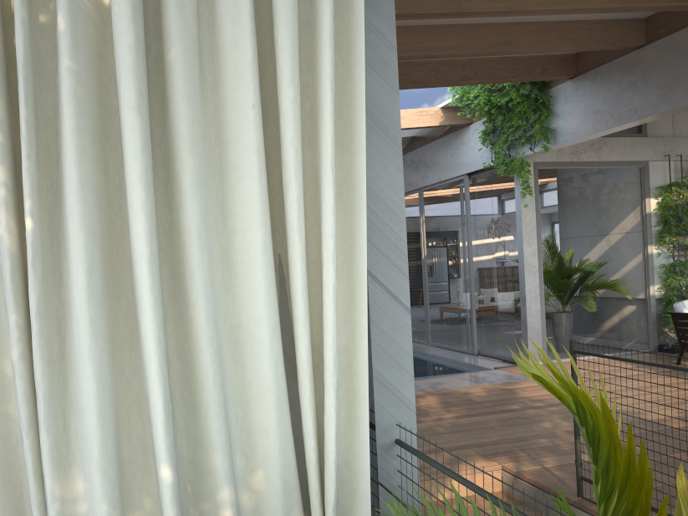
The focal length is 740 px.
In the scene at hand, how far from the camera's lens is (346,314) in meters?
2.21

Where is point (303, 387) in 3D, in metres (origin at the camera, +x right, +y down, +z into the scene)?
(-0.12, 0.37, 2.12)

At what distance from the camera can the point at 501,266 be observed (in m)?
10.4

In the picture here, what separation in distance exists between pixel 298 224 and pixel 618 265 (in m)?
8.90

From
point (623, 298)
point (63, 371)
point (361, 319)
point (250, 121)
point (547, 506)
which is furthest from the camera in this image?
point (623, 298)

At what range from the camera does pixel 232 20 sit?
2.06 metres

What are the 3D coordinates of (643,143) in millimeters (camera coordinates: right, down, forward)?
(4126, -1578, 10185)

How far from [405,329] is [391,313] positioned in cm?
7

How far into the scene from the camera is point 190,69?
6.54 feet

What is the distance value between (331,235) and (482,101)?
788cm

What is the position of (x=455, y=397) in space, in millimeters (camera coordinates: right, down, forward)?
(1146, 1439, 7589)

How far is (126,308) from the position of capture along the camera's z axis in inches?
78.0

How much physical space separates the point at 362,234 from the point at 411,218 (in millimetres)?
11313

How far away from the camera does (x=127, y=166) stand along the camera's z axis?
1.89 meters

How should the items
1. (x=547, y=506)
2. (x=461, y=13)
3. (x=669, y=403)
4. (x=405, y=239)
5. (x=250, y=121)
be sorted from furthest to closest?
(x=669, y=403) > (x=461, y=13) > (x=405, y=239) > (x=250, y=121) > (x=547, y=506)

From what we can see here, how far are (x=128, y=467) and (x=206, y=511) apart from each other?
25 cm

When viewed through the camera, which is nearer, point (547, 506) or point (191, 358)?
point (547, 506)

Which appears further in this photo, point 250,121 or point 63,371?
point 250,121

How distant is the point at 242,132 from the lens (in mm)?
2047

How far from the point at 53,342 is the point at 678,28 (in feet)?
21.8

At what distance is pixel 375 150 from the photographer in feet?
7.63

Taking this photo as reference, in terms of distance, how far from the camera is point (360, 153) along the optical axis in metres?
2.16

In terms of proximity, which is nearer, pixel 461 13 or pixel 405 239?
pixel 405 239
